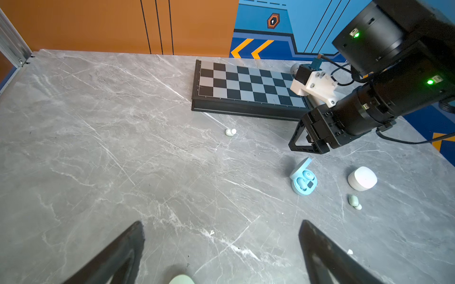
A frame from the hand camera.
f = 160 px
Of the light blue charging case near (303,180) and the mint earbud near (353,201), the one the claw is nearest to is the light blue charging case.
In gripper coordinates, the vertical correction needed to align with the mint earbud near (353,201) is 16.7 cm down.
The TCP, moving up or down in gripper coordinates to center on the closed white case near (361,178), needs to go 13.7 cm down.
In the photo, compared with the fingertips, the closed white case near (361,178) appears higher.
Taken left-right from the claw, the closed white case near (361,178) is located 30.6 cm right.
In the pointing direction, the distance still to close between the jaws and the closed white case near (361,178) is 20.6 cm.
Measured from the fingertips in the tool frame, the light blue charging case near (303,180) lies 16.8 cm right, 12.5 cm down and 18.7 cm forward.
